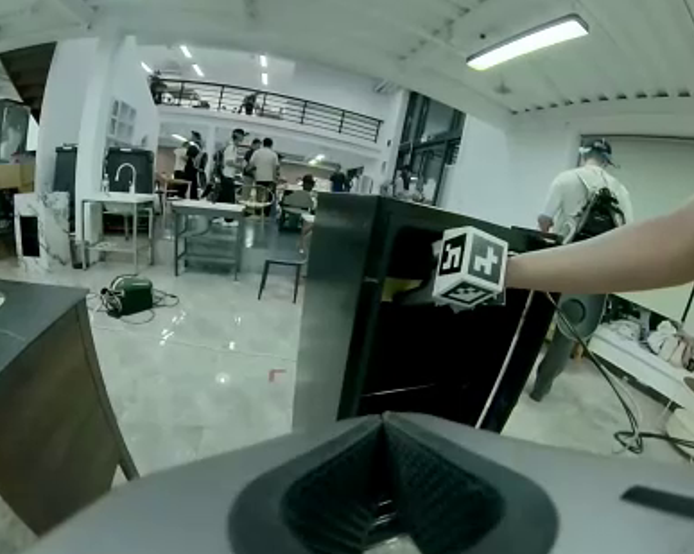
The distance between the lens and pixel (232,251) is 319.2 centimetres.
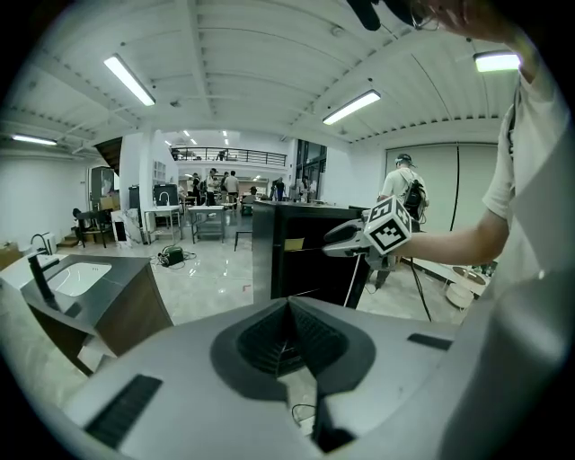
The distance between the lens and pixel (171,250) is 181.3 centimetres.
